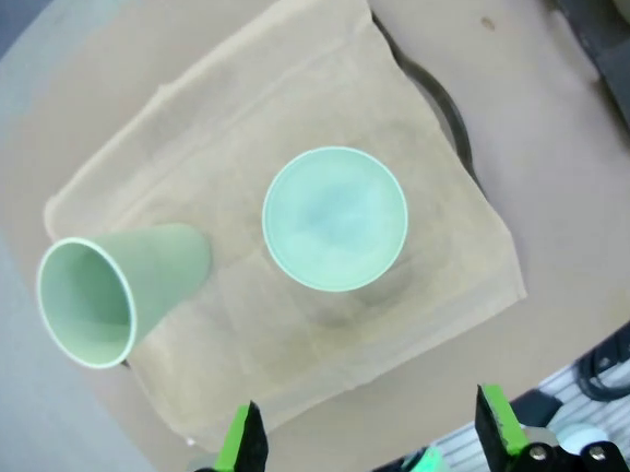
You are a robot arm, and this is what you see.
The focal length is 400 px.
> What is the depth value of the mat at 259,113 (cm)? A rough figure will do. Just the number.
34
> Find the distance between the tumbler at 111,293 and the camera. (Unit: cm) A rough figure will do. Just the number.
30
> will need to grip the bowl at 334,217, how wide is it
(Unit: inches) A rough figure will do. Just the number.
4
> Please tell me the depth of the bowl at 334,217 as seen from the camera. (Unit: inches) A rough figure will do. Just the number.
13
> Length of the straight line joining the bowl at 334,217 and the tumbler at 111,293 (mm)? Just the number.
204
